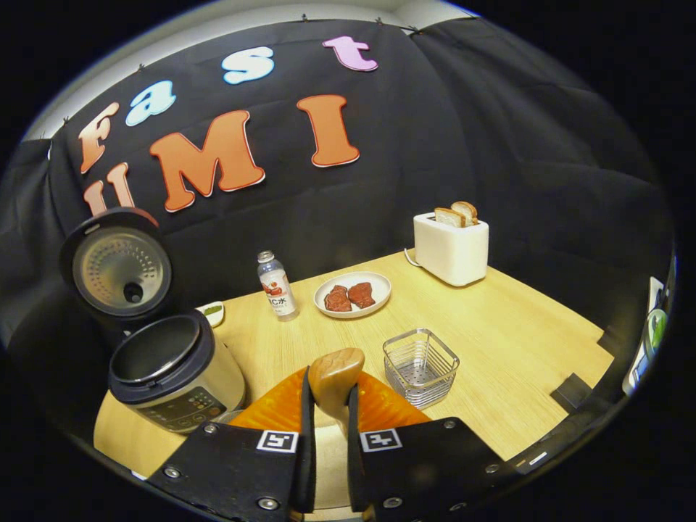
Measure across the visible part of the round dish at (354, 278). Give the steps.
Real size ~ 20.2 cm
Edges: (315, 303), (391, 286)
Apparent size = sqrt((391 - 315)**2 + (303 - 286)**2) = 78 px
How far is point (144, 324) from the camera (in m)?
0.34
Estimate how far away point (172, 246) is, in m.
0.68
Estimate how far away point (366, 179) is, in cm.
71.1
